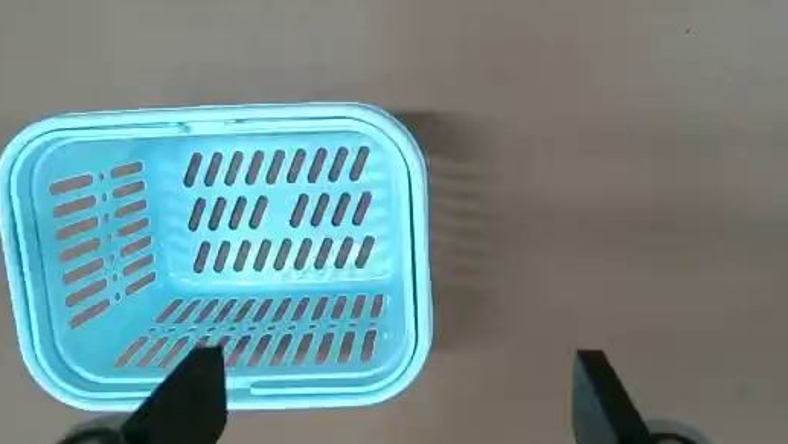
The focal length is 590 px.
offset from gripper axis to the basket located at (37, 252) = Left by 12.1in; down by 2.1in.
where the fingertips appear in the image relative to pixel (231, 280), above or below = Below.
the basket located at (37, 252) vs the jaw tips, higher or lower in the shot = Higher.
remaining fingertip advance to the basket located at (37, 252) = 11.6in.
